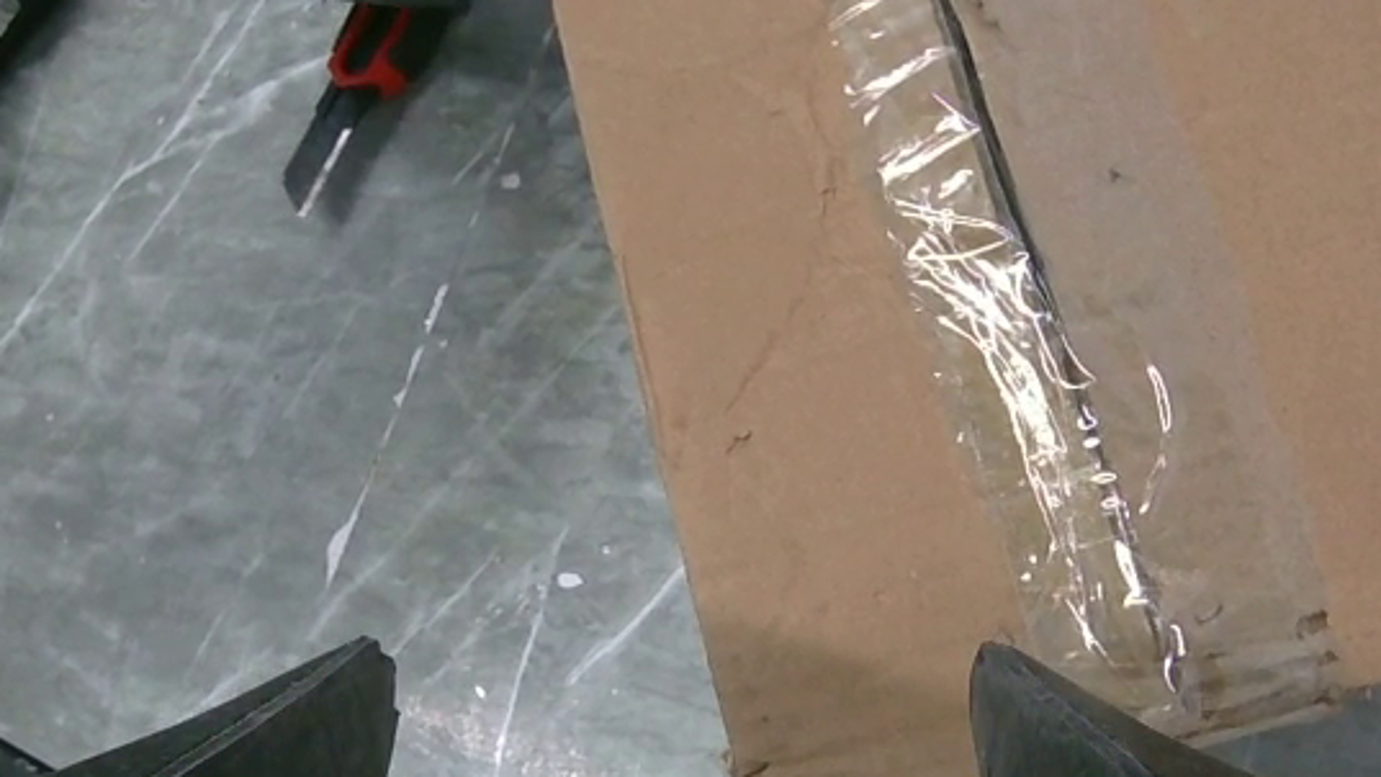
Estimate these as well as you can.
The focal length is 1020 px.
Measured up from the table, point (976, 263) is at four inches.
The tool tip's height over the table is six inches.
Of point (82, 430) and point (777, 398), point (82, 430) is lower.
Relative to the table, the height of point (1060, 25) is four inches.
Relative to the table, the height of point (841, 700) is four inches.
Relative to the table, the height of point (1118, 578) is four inches.
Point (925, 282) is four inches above the table.
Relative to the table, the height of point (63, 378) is zero inches.
